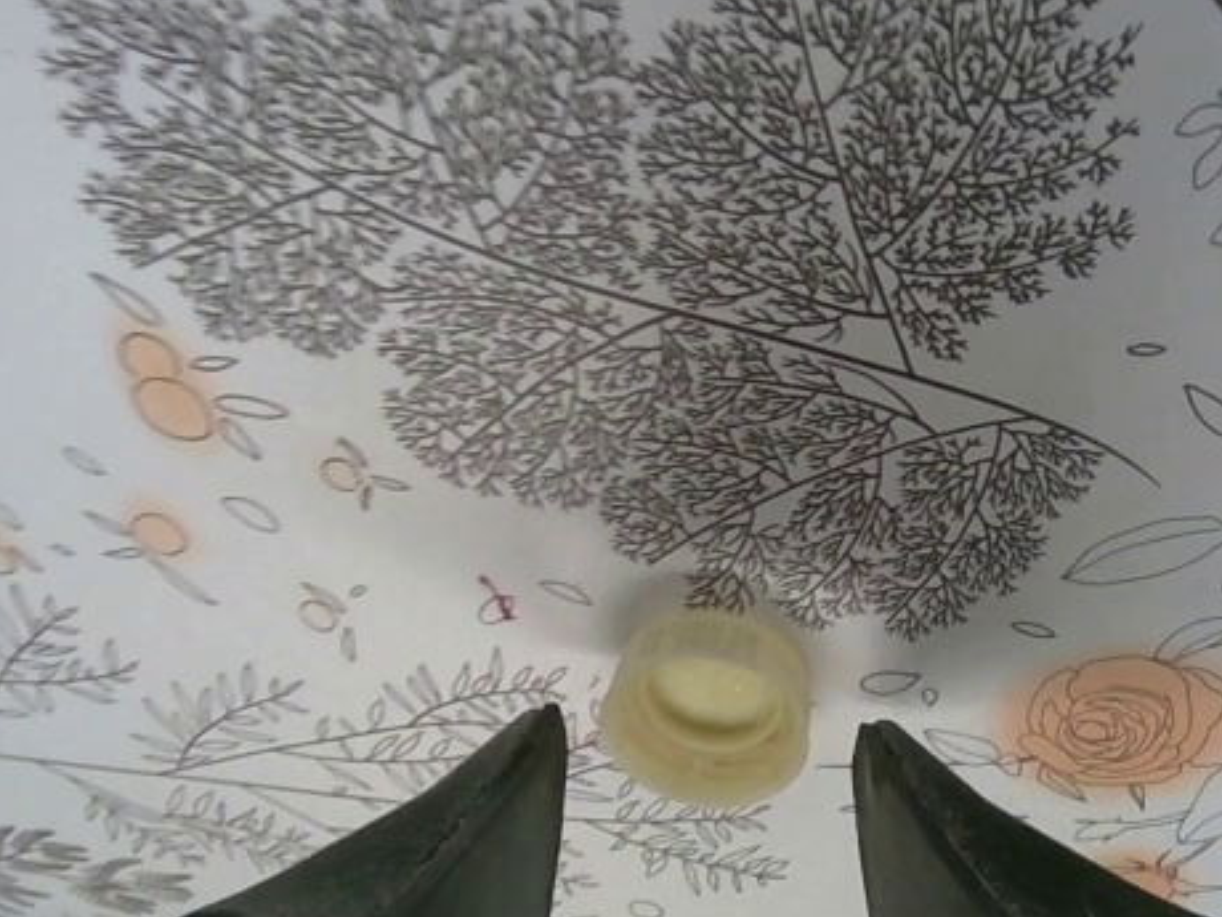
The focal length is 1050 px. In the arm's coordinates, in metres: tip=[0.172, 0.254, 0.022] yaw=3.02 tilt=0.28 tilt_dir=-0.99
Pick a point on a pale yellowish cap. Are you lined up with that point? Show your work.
Pale yellowish cap: pixel (710, 700)
Where the gripper would land: (718, 697)
Offset right in the picture ~ -0.001 m
Offset up in the picture ~ -0.001 m
Picture right, in the arm's axes = (cos(yaw), sin(yaw)) = (cos(3.02), sin(3.02)) = (-0.993, 0.121)
Picture up, in the arm's axes = (-sin(yaw), cos(yaw)) = (-0.121, -0.993)
Move = offset right * picture right + offset up * picture up = -0.001 * (-0.993, 0.121) + (-0.001) * (-0.121, -0.993) = (0.001, 0.001) m
New position = tip + move = (0.172, 0.254) + (0.001, 0.001) = (0.173, 0.255) m
Length of the move = sqrt(0.001**2 + 0.001**2) = 0.001 m
Lined up (within 0.02 m)? 0.001 < 0.02, so yes
